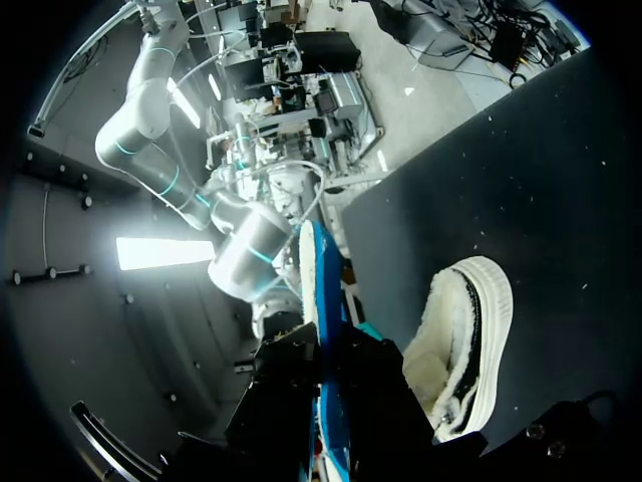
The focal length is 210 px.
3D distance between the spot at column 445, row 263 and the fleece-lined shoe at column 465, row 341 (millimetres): 115
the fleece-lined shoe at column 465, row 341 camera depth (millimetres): 129
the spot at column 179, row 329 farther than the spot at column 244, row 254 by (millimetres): 2219
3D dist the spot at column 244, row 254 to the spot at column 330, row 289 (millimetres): 279
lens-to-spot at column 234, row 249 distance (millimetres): 342
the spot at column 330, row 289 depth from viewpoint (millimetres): 104
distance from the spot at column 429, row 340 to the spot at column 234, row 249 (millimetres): 326
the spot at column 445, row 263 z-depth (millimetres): 225
